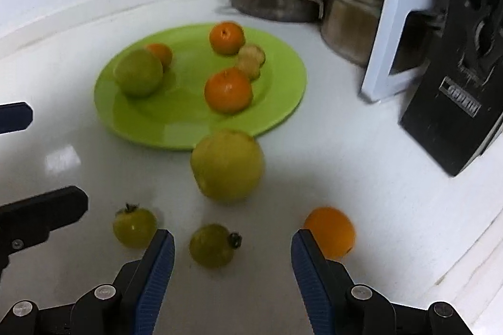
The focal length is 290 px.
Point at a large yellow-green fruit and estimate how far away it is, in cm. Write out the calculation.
Location: (227, 161)
Edge pixels: (196, 181), (261, 149)
Size in pixels = √((261 − 196)² + (181 − 149)²) = 72 px
Physical size ≈ 4.9 cm
Depth = focal length × physical size / size in pixels = 290 × 4.9 / 72 = 19.7 cm
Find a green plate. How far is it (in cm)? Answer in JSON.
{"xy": [174, 118], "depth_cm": 26.8}
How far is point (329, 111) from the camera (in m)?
0.281
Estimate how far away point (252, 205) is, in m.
0.214
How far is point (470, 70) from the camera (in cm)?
17.5
